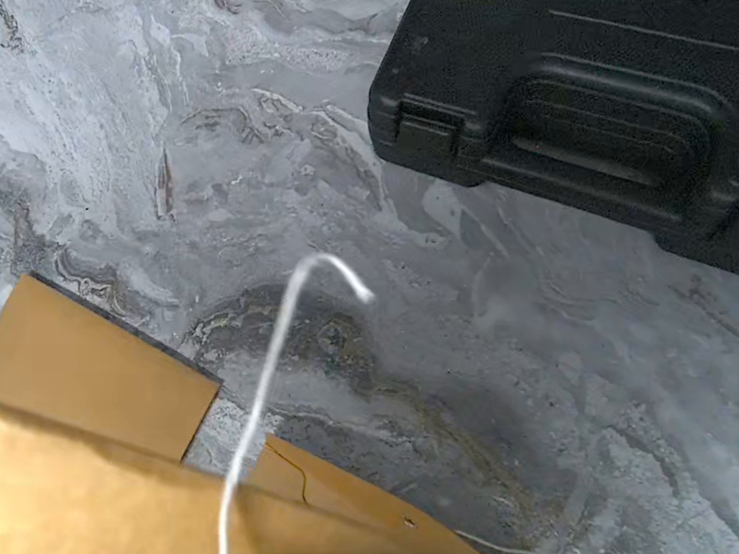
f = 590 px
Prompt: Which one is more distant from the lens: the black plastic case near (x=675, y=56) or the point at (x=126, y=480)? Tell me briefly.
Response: Probably the black plastic case near (x=675, y=56).

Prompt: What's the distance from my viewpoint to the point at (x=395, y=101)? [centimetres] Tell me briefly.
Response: Somewhere near 34.2 cm.

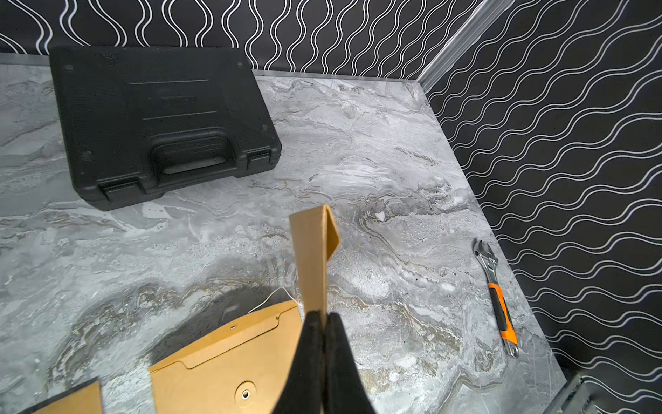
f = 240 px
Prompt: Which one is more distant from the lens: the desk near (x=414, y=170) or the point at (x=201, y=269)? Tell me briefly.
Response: Probably the desk near (x=414, y=170).

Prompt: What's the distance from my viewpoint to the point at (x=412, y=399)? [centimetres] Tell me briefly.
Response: Somewhere near 35.9 cm.

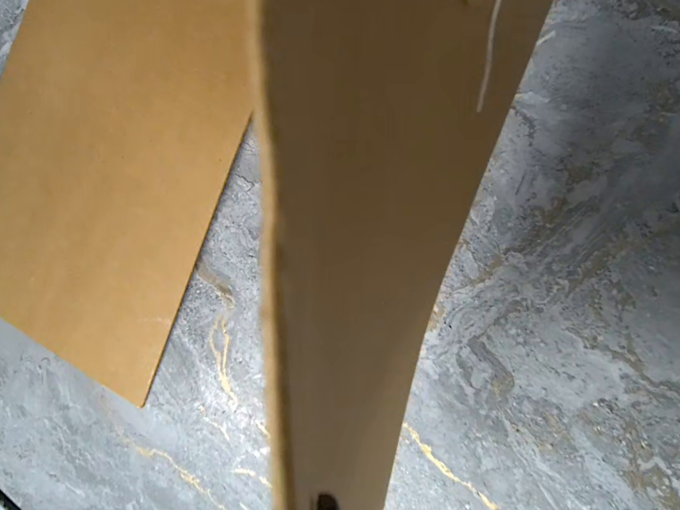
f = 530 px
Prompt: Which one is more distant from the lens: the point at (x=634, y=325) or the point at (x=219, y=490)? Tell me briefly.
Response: Probably the point at (x=219, y=490).

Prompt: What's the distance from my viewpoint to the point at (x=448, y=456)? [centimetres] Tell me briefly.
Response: Somewhere near 25.1 cm.

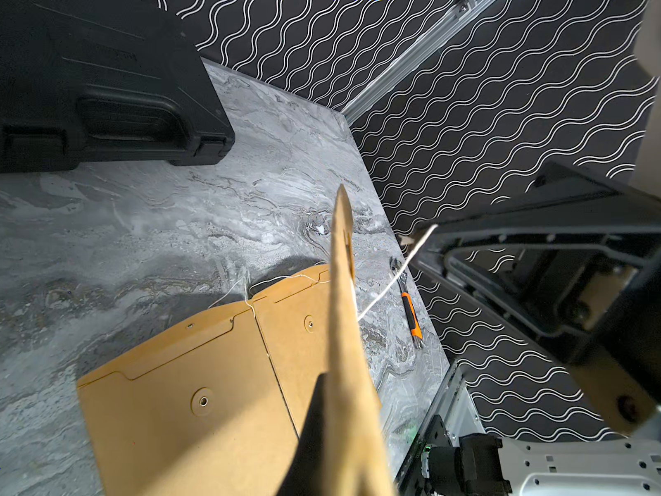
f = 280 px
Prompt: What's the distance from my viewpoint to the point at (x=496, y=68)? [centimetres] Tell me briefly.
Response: Somewhere near 60.0 cm.

